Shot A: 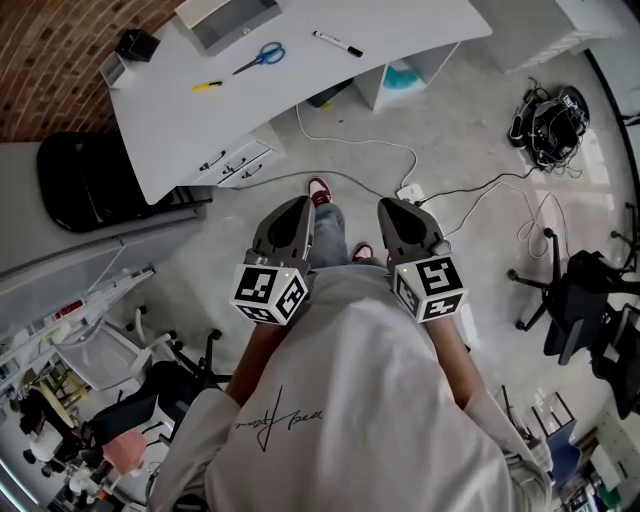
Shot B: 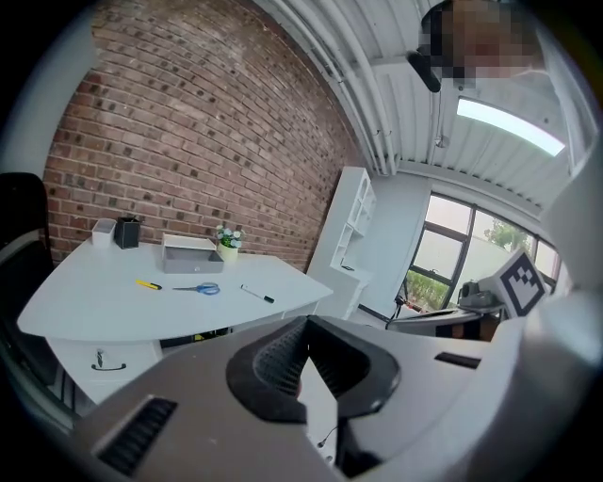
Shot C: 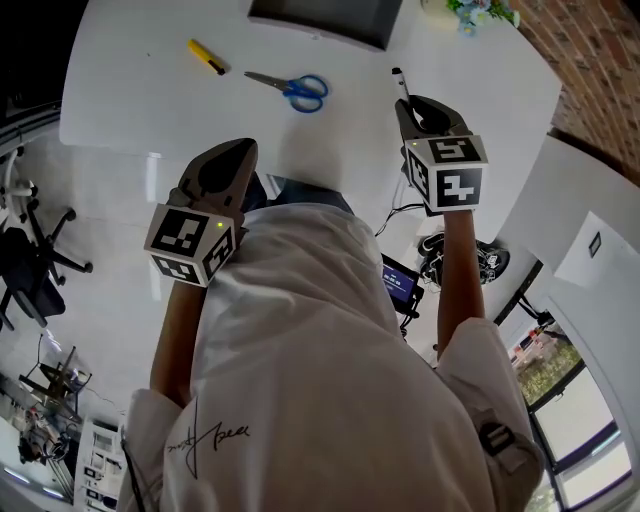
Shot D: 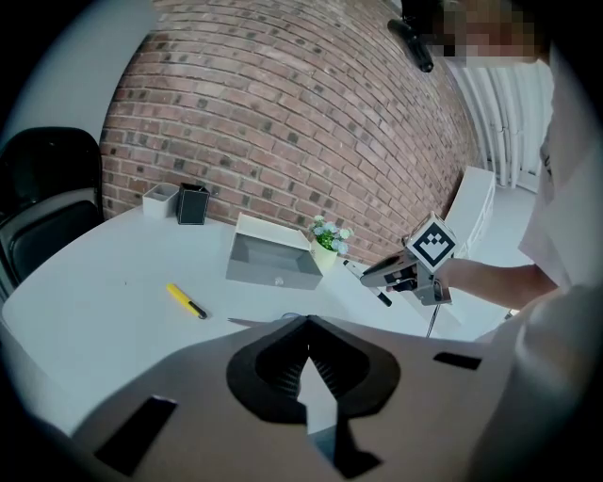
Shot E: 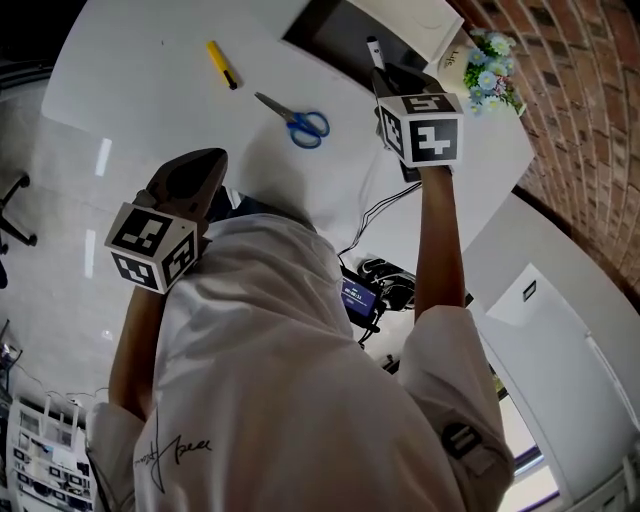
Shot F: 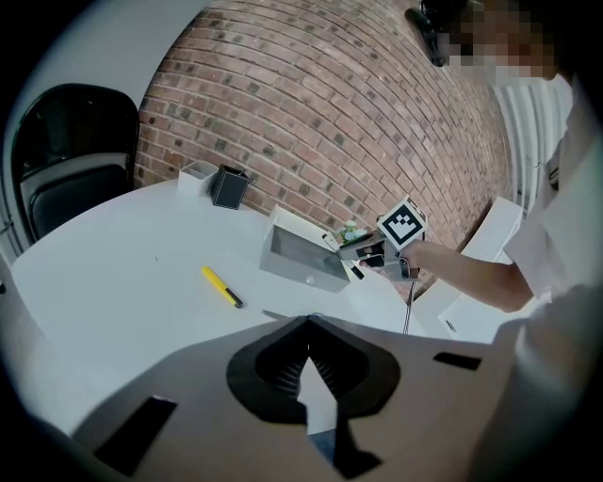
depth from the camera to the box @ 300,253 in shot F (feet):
1.4
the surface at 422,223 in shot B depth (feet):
6.4
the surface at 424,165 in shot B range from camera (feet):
6.1
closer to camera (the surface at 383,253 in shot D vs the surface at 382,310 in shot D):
surface at 382,310 in shot D
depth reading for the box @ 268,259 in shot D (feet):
1.4
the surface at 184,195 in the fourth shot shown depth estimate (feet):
1.1
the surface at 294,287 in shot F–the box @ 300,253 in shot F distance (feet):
0.4
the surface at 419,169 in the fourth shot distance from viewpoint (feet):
2.2
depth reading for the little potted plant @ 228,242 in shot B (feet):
2.3
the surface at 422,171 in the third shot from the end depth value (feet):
2.3
